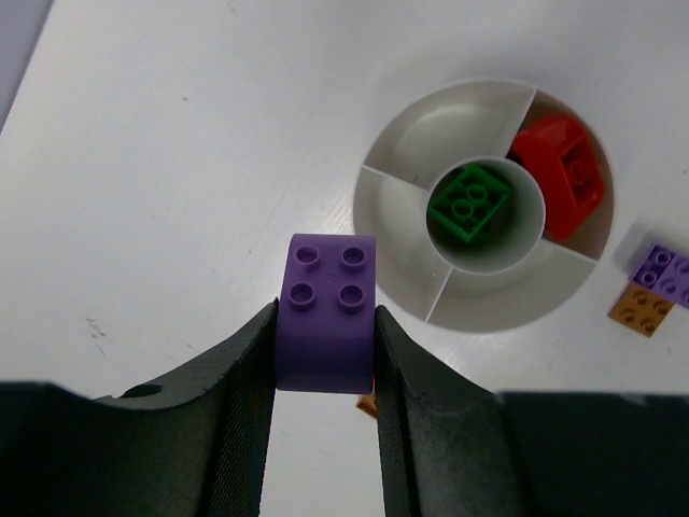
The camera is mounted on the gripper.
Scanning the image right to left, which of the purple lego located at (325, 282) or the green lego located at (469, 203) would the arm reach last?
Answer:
The purple lego.
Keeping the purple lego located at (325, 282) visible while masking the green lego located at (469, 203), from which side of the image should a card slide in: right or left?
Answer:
Right.
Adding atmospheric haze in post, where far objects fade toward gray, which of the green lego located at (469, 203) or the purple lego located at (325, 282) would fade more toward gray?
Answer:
The green lego.
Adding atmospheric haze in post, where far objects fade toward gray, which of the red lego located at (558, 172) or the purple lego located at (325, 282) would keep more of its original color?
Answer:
The purple lego.
